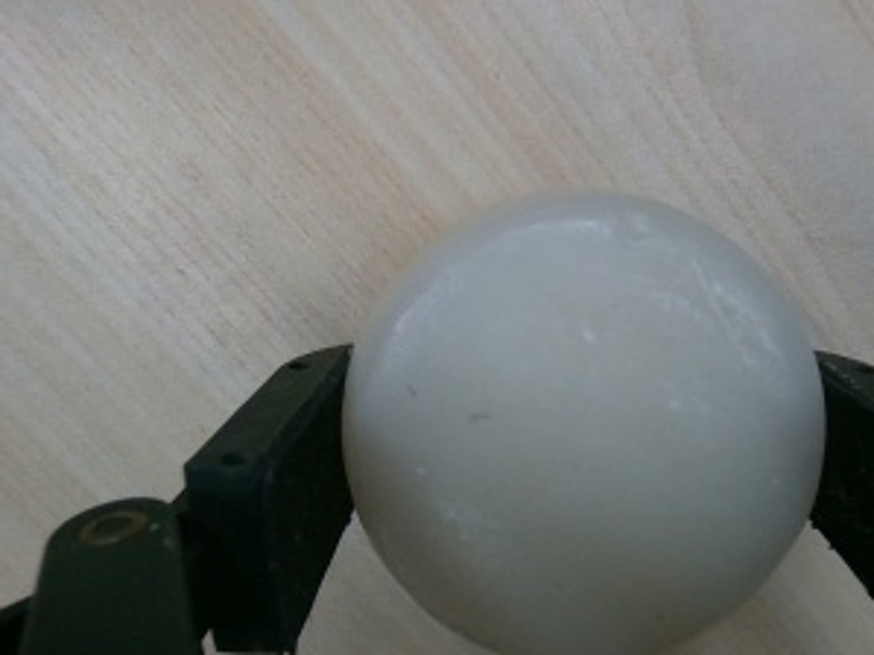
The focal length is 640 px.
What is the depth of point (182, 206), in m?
0.11
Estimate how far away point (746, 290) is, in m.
0.08
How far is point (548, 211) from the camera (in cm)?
7.7
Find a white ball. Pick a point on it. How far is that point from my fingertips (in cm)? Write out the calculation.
Where the fingertips would meet: pixel (566, 384), depth ≈ 11.2 cm
White ball: pixel (583, 390), depth ≈ 7.4 cm
Ahead = object depth - fingertip depth = 7.4 - 11.2 = -3.8 cm
Right of the fingertips ≈ -0.1 cm
Down from the fingertips ≈ -0.2 cm
Total distance = √(ahead² + right² + down²) = √((-3.8)² + (-0.1)² + (-0.2)²) = 3.8 cm
